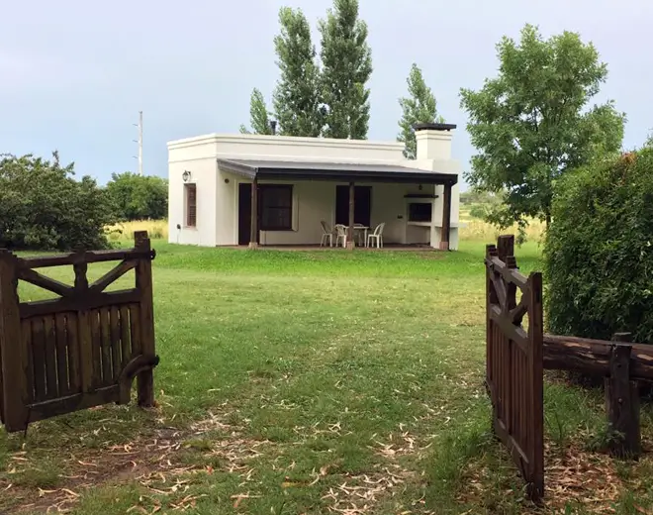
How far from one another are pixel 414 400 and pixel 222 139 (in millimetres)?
18361

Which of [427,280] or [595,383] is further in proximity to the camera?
[427,280]

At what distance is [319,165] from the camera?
76.4 ft

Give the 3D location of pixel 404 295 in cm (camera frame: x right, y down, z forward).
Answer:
(135, 66, 1280)

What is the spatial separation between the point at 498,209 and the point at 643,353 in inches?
780

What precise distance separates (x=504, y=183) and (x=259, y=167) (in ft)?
24.2

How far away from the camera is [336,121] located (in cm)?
3903

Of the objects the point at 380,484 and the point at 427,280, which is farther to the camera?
the point at 427,280

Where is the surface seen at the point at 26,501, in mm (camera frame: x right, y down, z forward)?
(-1673, 1359, 4090)

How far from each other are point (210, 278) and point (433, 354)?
8.23 meters

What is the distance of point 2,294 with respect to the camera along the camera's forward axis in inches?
183

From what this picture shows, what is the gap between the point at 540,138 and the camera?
21.5 metres

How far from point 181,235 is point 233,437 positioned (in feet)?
68.3

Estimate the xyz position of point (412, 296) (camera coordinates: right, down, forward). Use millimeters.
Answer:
(1480, 676, 12695)

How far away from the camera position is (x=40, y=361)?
16.0 ft

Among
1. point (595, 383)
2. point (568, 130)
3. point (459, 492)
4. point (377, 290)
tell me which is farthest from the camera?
point (568, 130)

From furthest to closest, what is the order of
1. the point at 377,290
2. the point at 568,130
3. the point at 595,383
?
the point at 568,130 → the point at 377,290 → the point at 595,383

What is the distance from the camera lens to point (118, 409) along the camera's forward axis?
19.0 feet

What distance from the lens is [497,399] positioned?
474cm

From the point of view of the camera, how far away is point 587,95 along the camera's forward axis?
22.2 meters

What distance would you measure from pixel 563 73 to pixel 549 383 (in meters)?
17.2

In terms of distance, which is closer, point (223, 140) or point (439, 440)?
point (439, 440)

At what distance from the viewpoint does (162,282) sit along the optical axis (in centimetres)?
1424
